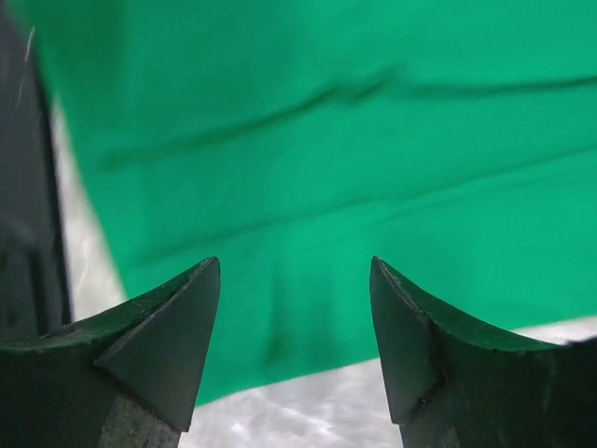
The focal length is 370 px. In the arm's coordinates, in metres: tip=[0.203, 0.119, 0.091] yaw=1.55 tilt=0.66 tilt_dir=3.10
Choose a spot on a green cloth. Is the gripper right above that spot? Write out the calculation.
Green cloth: at (295, 140)
Spot straight below the gripper: (296, 226)
Offset right in the image ≈ 0.000 m
Offset up in the image ≈ 0.051 m
Image right, in the arm's axes = (cos(yaw), sin(yaw)) = (cos(1.55), sin(1.55)) = (0.021, 1.000)
Image up, in the arm's axes = (-sin(yaw), cos(yaw)) = (-1.000, 0.021)
Move = offset right * image right + offset up * image up = 0.000 * (0.021, 1.000) + 0.051 * (-1.000, 0.021) = (-0.051, 0.001) m
New position = tip + move = (0.203, 0.119) + (-0.051, 0.001) = (0.152, 0.120) m
Distance to move = sqrt((-0.051)^2 + 0.001^2) = 0.051 m
Lined up (within 0.02 m)? 0.051 >= 0.02, so no
